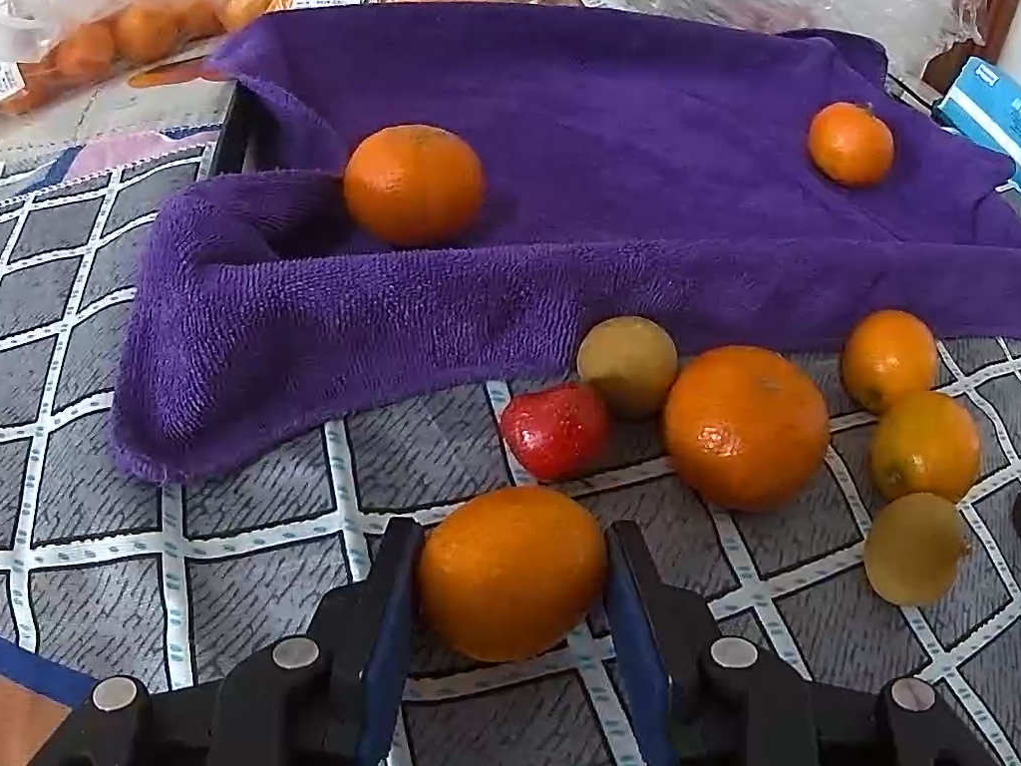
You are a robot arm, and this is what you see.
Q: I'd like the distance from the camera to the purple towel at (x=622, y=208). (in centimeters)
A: I'd say 20.7 cm.
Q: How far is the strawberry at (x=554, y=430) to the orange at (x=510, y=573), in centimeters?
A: Straight line: 3.6 cm.
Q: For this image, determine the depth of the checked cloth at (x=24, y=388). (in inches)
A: The depth is 5.3 in.
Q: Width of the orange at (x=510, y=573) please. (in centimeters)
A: Best guess: 3.6 cm.
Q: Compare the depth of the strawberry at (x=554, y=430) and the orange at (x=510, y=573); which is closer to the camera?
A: Should be the orange.
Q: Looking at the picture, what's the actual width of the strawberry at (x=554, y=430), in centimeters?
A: Probably around 2.3 cm.
